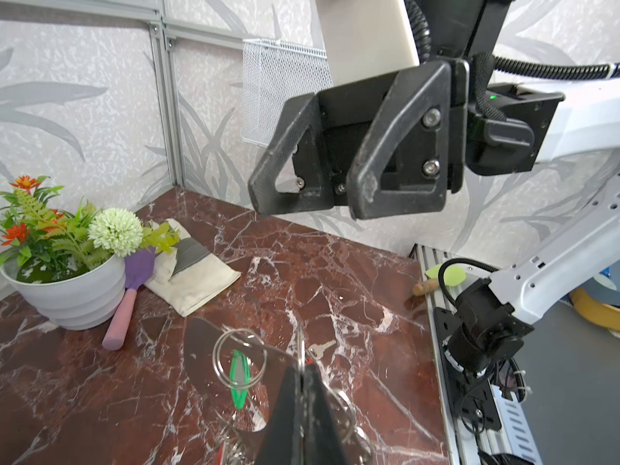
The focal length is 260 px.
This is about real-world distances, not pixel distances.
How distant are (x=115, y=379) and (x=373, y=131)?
44.4 cm

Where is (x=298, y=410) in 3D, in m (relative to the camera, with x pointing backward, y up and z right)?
(-0.071, -0.046, -0.003)

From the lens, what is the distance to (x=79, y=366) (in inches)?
13.88

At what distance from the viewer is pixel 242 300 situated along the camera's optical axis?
19.29 inches

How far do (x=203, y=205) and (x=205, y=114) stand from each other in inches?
8.99

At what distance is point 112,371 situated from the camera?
356mm

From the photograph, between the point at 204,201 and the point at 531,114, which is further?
the point at 204,201

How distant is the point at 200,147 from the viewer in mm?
741

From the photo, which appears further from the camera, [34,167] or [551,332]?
[551,332]

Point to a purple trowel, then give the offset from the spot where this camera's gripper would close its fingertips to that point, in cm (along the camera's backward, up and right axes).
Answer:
(124, 310), offset (-31.3, -6.6, -29.2)

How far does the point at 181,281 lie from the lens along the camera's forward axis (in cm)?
48.8

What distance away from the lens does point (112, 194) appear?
0.605m

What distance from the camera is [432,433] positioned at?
375 mm

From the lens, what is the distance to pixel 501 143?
0.198 metres

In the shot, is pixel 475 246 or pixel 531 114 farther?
pixel 475 246

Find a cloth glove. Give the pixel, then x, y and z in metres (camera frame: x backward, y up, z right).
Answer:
[193,281], at (-0.492, -0.088, -0.223)

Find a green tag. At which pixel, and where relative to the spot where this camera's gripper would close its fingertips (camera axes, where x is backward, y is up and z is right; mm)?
[240, 379], offset (-283, -149, -97)

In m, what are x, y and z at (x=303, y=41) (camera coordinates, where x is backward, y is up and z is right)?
(-0.560, 0.385, -0.015)

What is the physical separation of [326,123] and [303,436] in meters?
0.142

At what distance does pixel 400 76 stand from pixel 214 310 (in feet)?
1.466

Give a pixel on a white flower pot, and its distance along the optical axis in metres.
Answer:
(68, 298), 0.334 metres
